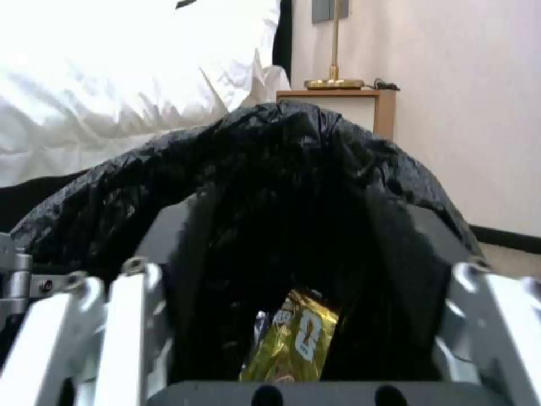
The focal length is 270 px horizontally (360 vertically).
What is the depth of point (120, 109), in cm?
59.8
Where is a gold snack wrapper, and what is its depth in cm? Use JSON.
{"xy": [293, 347], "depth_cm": 25.2}
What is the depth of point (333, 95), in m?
0.95
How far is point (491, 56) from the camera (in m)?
0.98
